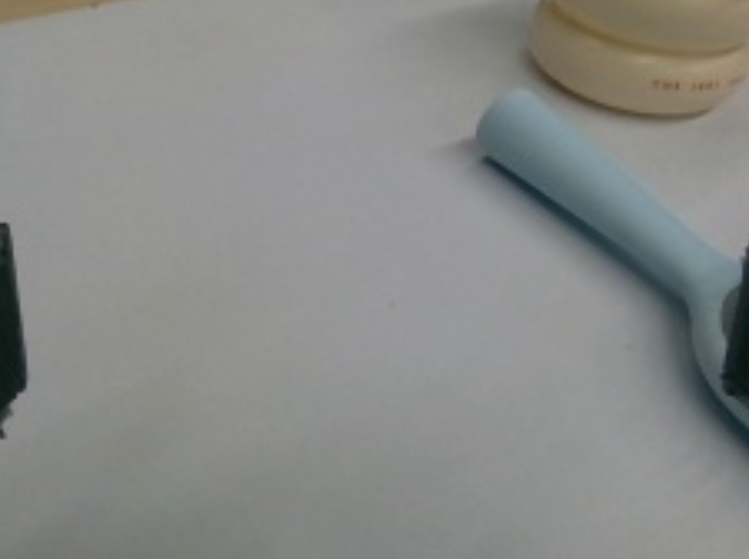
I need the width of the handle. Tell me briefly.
23 mm or so.
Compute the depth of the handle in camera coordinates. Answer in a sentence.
I'd say 275 mm.
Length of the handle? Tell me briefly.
Somewhere around 103 mm.
